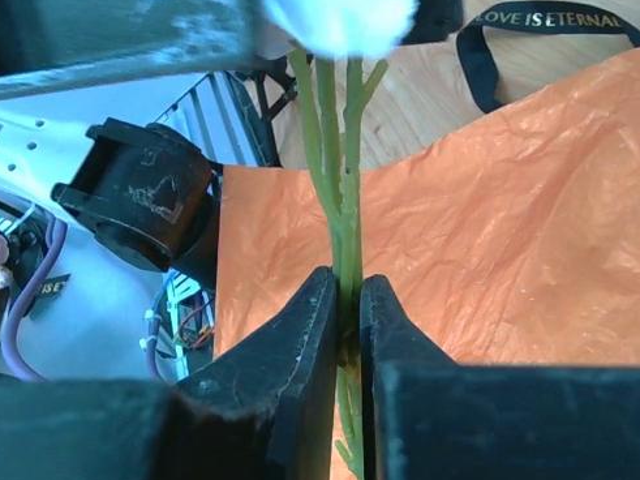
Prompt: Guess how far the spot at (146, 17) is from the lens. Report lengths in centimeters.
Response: 9.1 cm

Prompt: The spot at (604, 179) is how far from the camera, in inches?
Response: 11.8 in

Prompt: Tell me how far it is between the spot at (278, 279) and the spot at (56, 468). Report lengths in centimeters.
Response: 38.1 cm

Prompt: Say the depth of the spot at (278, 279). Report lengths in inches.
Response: 16.3 in

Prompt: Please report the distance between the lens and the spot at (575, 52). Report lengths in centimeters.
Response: 36.9 cm

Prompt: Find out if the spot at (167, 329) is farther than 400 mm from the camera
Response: yes

